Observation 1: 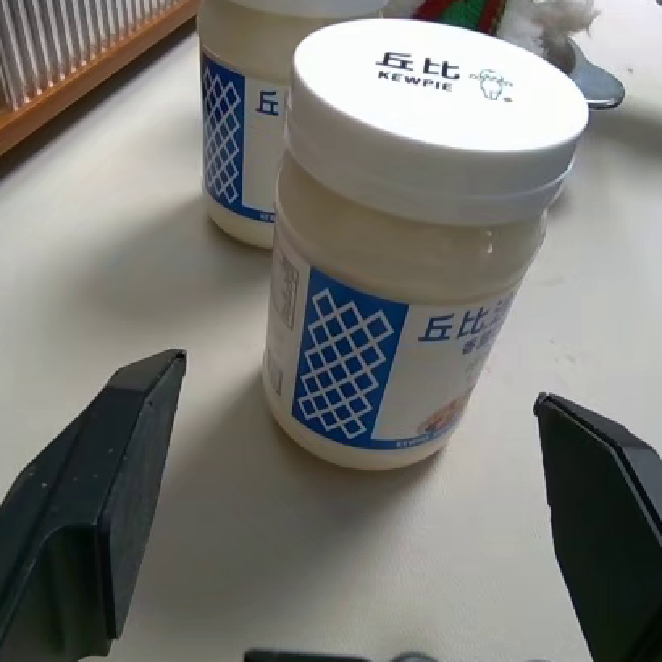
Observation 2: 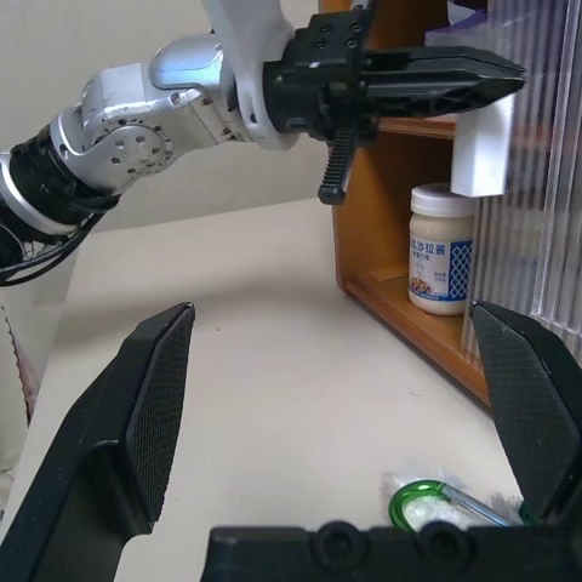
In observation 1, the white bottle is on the right.
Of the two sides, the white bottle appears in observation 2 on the right.
